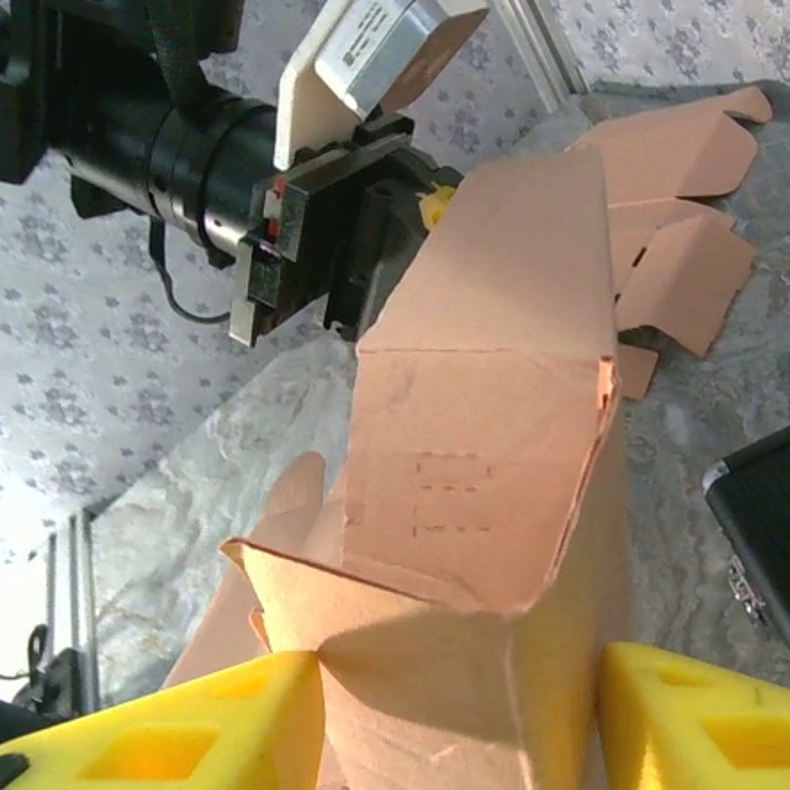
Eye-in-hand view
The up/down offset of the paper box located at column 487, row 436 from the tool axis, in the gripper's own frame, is 2.9 centimeters up.
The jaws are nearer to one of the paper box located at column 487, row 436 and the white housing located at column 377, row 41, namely the paper box.
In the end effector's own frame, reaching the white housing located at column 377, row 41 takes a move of 2.2 centimeters to the left, 8.4 centimeters up and 15.6 centimeters forward.
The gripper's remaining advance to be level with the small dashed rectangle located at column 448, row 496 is 0.8 centimeters.
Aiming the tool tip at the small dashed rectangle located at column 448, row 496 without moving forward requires 0.2 centimeters to the left and 2.4 centimeters up.
